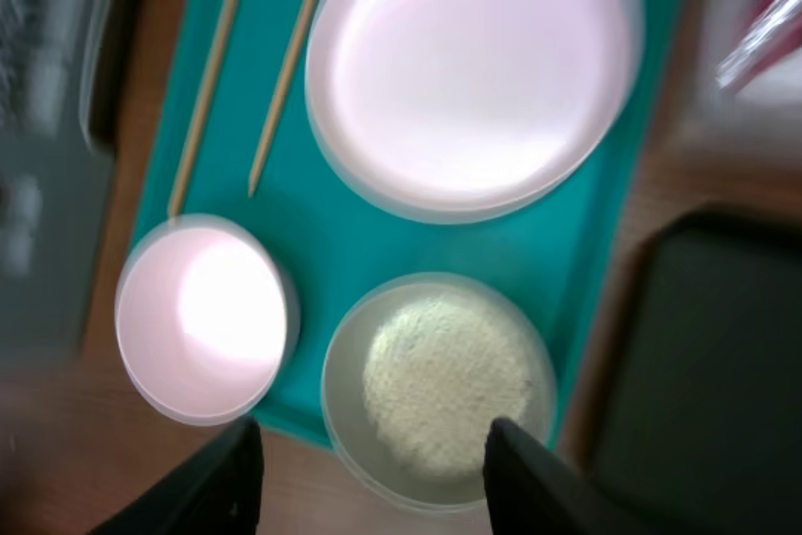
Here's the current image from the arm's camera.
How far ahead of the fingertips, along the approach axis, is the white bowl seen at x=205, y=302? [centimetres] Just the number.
20.6

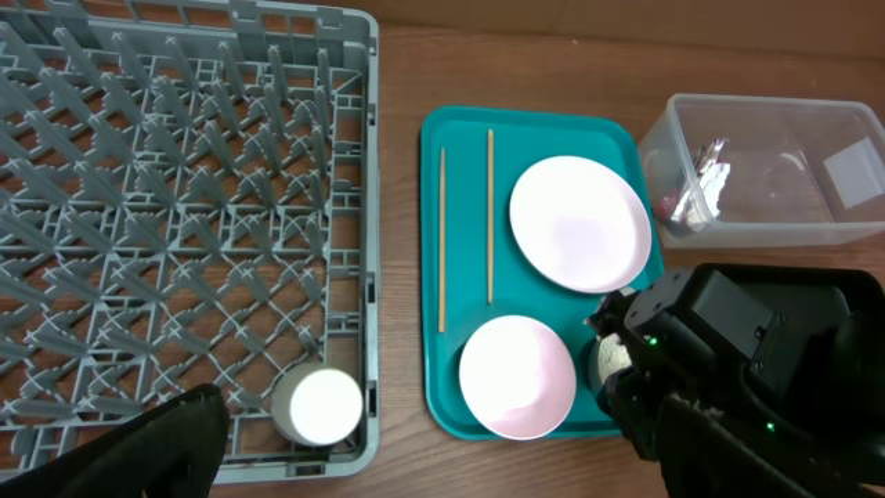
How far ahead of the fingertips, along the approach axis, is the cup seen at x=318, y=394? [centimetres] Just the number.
19.3

